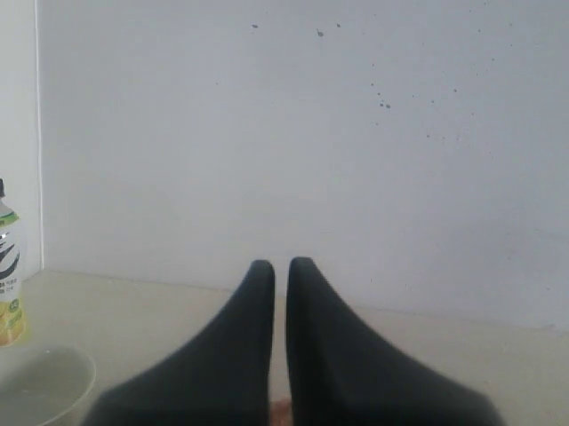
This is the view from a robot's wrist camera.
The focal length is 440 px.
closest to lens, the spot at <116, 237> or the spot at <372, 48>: The spot at <372, 48>
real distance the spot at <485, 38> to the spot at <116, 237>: 64.8 cm
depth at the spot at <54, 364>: 45.3 cm
